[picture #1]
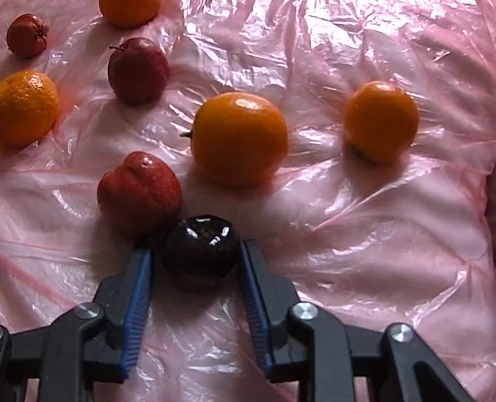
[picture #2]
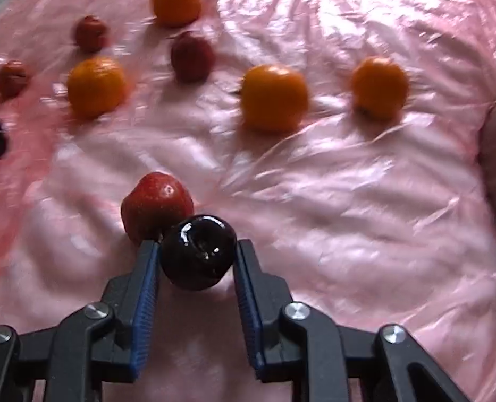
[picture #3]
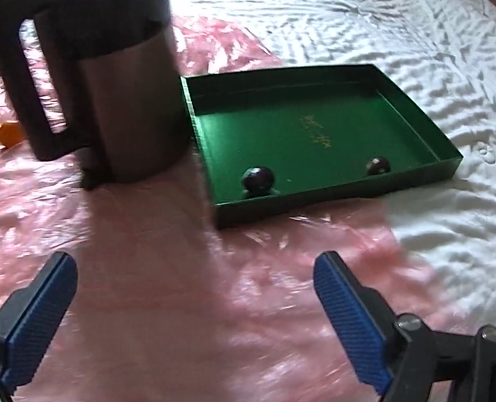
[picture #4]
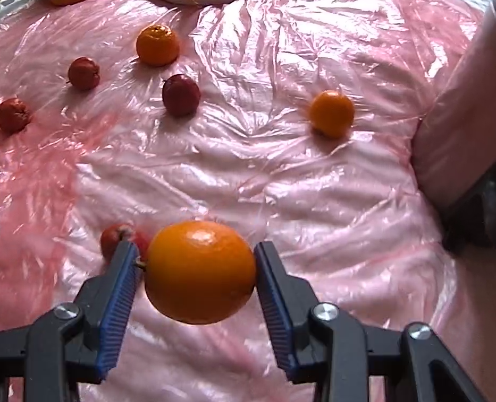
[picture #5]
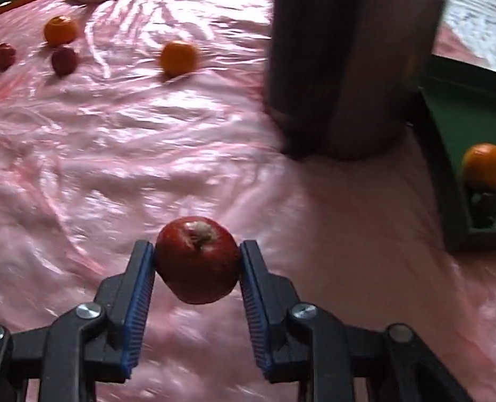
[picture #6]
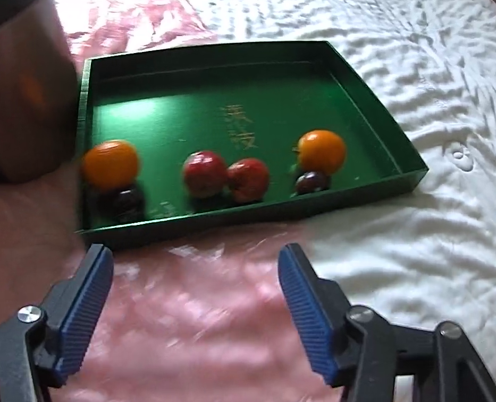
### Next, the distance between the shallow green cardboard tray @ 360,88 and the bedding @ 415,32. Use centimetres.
35.2

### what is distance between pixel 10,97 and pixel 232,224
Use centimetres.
19.5

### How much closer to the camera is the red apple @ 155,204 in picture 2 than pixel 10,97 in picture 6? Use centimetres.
6.5

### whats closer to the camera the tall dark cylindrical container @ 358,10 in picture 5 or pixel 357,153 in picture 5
tall dark cylindrical container @ 358,10 in picture 5

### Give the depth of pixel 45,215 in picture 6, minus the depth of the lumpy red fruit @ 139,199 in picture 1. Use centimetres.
11.4

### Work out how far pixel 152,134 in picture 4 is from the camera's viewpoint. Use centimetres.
24.5

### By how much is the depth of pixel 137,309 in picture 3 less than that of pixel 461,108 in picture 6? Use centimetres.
16.6

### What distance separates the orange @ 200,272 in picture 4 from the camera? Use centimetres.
10.4

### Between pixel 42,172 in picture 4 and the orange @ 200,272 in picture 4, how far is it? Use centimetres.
19.0

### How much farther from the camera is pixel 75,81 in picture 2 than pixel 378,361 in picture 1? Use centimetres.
11.1

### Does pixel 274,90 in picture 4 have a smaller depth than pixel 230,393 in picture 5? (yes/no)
No

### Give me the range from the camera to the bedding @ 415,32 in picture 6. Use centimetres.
53.5

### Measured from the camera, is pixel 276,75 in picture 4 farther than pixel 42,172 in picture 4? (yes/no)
Yes

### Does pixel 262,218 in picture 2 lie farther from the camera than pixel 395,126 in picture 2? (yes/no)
No

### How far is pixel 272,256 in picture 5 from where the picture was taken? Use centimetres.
18.6

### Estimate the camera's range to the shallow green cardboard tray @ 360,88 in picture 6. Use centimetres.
34.8

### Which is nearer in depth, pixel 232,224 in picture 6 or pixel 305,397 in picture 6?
pixel 305,397 in picture 6

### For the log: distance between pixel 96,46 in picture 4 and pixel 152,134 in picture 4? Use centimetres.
15.5

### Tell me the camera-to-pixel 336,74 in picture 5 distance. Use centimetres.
19.9

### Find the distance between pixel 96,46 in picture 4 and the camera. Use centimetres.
30.0

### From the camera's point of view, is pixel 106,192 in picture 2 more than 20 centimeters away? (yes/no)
No

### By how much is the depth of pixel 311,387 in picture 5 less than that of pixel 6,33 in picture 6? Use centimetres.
9.1

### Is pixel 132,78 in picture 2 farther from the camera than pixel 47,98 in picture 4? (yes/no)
No

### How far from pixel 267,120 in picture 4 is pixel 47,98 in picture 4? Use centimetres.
21.5

